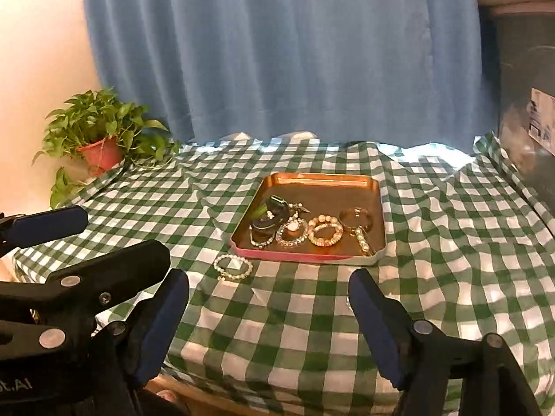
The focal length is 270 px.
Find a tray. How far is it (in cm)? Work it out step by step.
Pixel: (327, 194)
Edge pixels: (244, 214), (384, 221)
Apparent span = sqrt((384 - 244)^2 + (221 - 214)^2) = 140 px
Real span: about 26.0 cm
Depth = focal length * real span / apparent span = 270 * 26.0 / 140 = 50.1 cm
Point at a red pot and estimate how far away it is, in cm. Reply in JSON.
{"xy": [103, 154], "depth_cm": 72.0}
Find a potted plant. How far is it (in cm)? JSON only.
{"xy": [100, 128], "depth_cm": 70.5}
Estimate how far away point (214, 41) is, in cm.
70.4
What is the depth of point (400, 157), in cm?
65.6
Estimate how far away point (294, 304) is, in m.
0.340
